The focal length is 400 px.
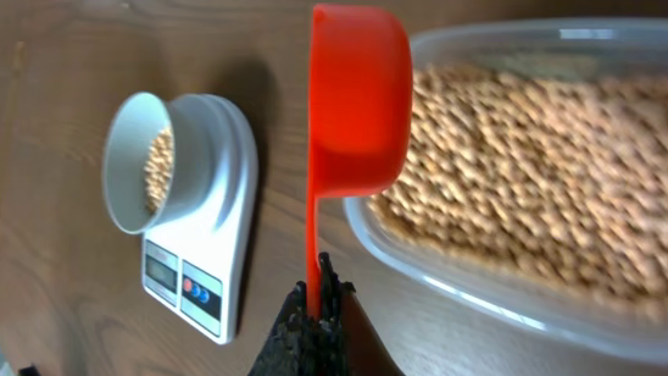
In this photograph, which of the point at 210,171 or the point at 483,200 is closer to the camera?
the point at 483,200

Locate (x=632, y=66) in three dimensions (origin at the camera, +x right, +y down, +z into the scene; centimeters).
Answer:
(11.7, -4.8, 16.0)

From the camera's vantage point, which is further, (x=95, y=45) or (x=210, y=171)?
(x=95, y=45)

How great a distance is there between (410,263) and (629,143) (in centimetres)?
10.3

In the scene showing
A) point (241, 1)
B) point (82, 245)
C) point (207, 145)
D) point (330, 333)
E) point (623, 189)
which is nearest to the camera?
point (330, 333)

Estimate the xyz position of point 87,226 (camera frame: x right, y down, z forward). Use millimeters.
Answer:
(-370, 58, 568)

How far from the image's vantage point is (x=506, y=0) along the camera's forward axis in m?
0.239

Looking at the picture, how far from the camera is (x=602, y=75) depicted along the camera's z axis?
0.168 meters

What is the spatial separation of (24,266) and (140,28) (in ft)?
1.788

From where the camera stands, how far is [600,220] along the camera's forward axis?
173 mm

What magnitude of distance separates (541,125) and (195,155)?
0.238 meters

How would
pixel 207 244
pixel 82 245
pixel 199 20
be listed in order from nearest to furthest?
pixel 207 244 → pixel 199 20 → pixel 82 245

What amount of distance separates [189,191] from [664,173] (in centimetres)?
28.6

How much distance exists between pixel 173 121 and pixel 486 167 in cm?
22.6

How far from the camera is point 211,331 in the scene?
0.357 metres

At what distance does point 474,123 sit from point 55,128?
0.747 meters

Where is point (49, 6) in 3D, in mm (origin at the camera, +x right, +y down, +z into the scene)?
(-562, -357, 733)

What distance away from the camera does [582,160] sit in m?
0.177

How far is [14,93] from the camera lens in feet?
2.771

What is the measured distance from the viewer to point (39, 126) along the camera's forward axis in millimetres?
723

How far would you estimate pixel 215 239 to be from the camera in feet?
1.147

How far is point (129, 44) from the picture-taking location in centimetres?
52.1

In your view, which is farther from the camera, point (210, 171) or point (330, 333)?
point (210, 171)
